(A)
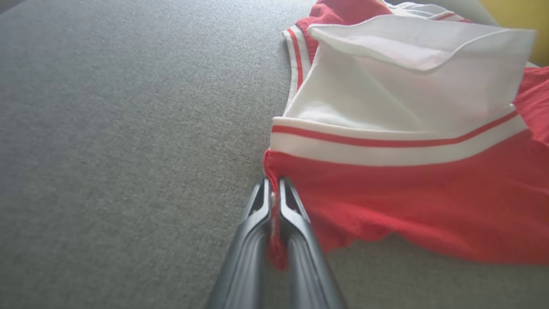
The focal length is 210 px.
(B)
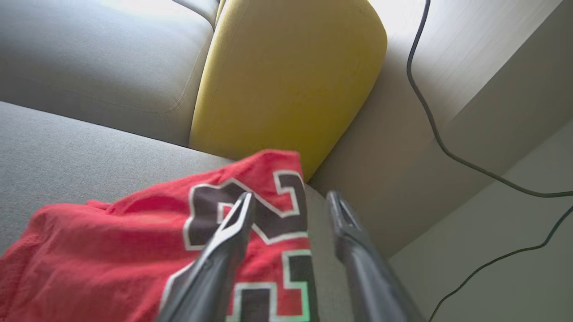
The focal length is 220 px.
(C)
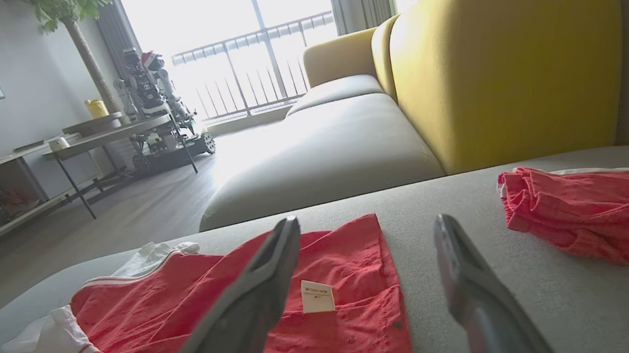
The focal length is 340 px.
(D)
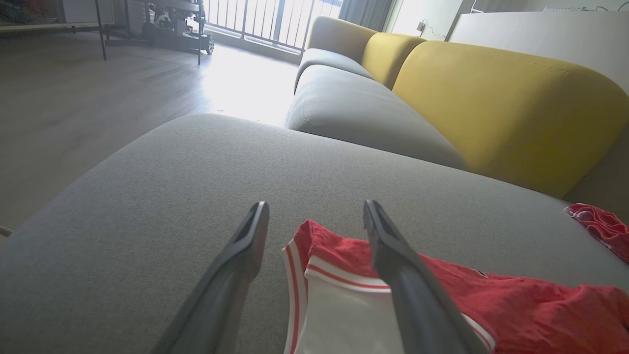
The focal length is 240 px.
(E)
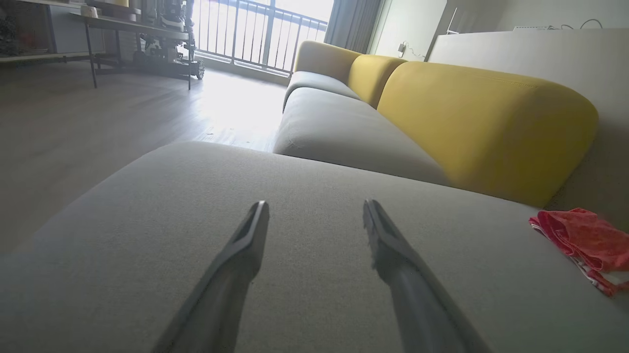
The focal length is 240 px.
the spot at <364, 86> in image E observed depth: 1832 mm
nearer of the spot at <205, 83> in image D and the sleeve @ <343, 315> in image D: The sleeve @ <343, 315> in image D
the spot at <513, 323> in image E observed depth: 249 mm
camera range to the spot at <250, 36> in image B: 338 mm
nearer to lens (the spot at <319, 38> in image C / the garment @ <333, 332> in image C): The garment @ <333, 332> in image C
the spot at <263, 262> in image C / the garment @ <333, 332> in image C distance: 200 mm
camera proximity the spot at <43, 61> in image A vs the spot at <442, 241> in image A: The spot at <442, 241> in image A
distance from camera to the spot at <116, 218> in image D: 221 mm
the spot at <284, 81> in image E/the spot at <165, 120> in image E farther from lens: The spot at <284, 81> in image E
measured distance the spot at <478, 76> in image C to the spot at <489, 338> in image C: 576 mm
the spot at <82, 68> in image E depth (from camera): 1913 mm
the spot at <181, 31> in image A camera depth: 145 mm
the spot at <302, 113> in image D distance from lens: 715 mm
